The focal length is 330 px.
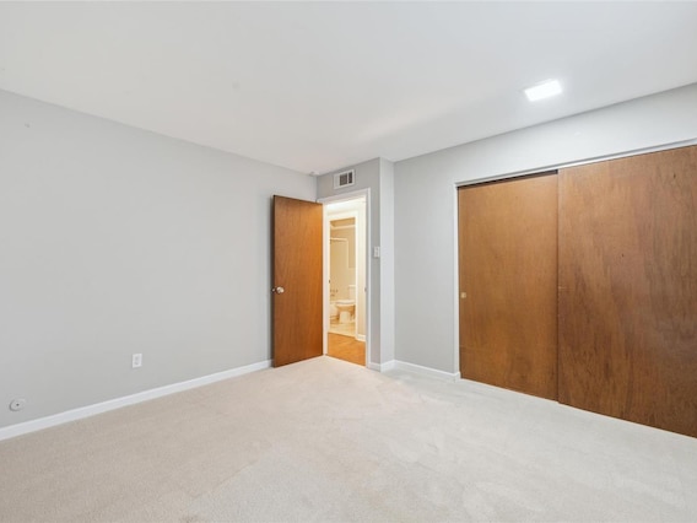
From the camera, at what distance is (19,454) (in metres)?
2.10

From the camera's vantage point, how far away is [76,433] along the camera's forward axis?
7.77 feet

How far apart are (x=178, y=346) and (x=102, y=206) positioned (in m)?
1.45

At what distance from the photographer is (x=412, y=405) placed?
2.93 m

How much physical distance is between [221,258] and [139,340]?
1.11 meters

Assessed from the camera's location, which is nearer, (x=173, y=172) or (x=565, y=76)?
(x=565, y=76)

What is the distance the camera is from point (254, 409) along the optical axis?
281 centimetres

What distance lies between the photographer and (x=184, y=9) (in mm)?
1644

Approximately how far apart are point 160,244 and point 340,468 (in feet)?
8.25

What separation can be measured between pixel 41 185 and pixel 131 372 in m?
1.69

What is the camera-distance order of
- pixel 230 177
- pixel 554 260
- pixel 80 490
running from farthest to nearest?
pixel 230 177, pixel 554 260, pixel 80 490

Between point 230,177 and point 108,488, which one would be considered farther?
point 230,177

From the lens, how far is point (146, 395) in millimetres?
2999

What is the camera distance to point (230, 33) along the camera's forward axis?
1824 millimetres

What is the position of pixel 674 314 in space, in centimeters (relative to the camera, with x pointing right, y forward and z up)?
(235, 248, -39)

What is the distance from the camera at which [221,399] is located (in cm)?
301

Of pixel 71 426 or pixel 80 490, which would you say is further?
pixel 71 426

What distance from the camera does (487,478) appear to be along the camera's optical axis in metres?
1.94

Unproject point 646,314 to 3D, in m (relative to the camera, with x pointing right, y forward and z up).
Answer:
(2.24, 2.58, -0.40)

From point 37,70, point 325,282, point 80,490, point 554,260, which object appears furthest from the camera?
point 325,282

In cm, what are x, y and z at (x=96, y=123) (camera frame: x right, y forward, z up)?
(-214, 274, 117)

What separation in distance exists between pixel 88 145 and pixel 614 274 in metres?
4.40

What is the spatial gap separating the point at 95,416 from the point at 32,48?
8.66 ft
